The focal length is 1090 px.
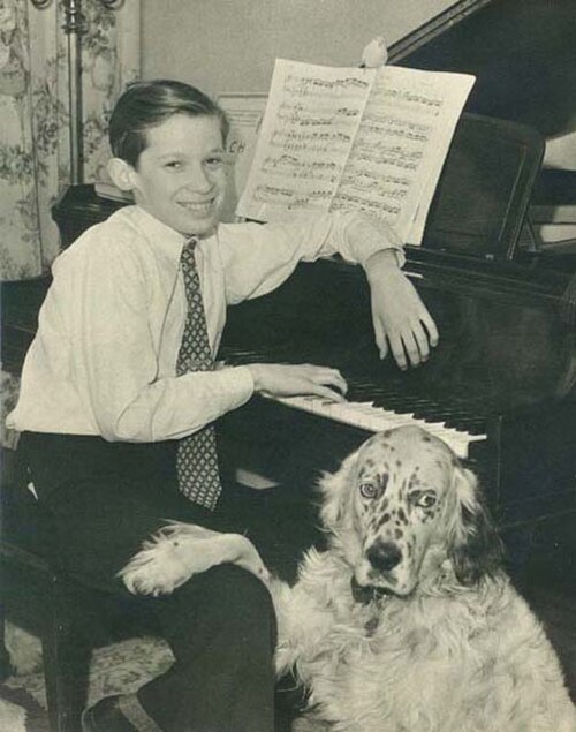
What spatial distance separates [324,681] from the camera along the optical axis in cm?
190

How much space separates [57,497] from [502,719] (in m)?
0.89

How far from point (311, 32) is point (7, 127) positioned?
977mm

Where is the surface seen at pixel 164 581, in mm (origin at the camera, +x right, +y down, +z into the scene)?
(-209, 363, 1829)

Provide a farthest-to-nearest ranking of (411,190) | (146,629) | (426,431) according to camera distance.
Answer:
(146,629) → (411,190) → (426,431)

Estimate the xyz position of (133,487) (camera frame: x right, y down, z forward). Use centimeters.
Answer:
(-29, 23, 204)

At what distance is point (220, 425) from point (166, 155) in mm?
723

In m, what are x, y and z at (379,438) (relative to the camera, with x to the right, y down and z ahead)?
(0.16, 0.12, 1.84)

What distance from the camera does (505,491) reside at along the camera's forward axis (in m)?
1.84

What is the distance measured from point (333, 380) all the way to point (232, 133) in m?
1.04

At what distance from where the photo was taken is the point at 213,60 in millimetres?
3551

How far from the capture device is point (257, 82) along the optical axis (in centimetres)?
347

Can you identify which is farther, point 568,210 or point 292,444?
point 568,210

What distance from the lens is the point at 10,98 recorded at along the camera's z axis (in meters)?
3.32

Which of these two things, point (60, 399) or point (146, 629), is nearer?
point (60, 399)

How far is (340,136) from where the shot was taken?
2.32 m

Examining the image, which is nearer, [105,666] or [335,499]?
[335,499]

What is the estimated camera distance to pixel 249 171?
2.59m

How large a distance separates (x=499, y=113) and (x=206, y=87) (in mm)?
1372

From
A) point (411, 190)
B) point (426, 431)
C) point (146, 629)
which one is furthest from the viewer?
point (146, 629)

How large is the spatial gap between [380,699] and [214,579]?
347 millimetres

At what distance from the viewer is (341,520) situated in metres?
1.88

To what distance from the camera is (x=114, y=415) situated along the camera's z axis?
1.93 metres
